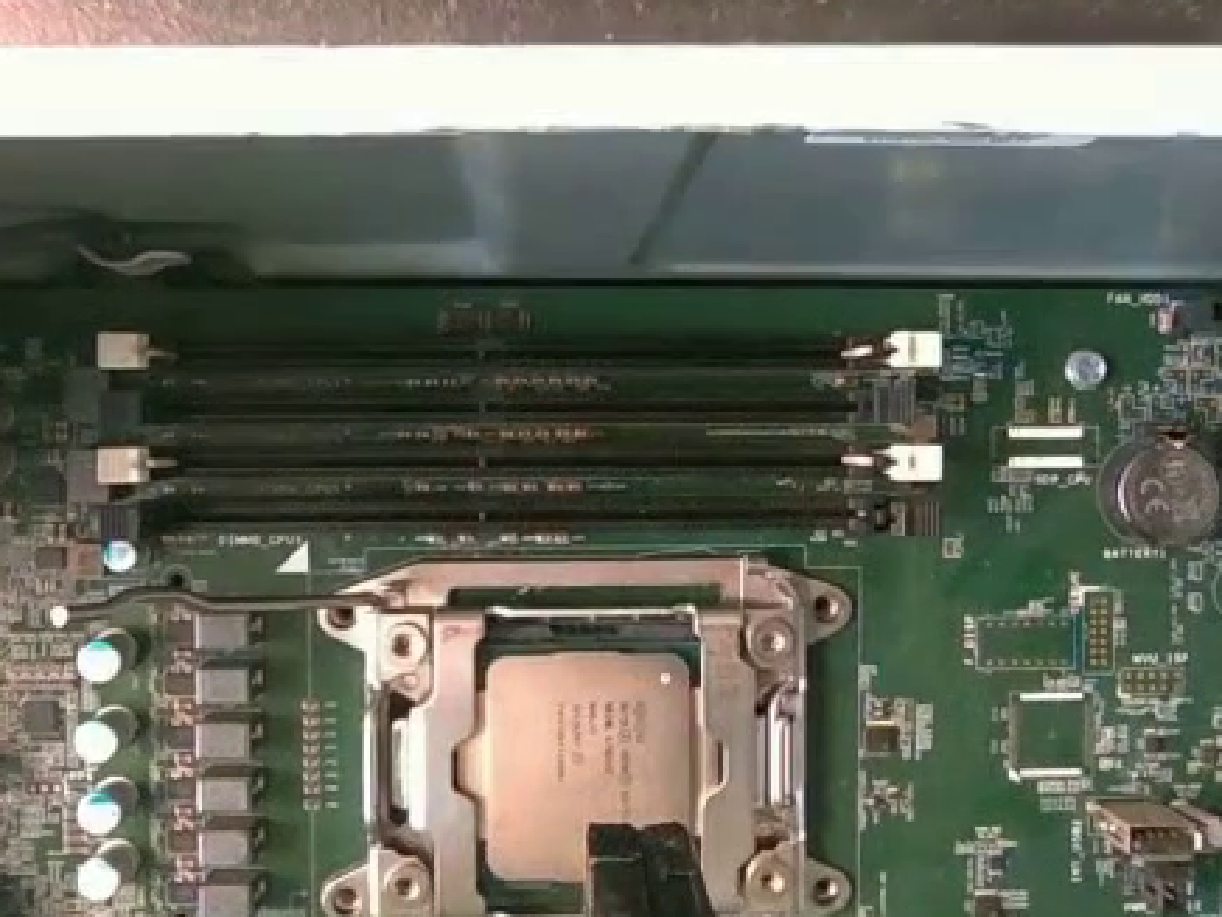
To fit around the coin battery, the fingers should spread 2 cm.
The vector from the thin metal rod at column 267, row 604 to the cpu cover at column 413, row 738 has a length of 4 cm.
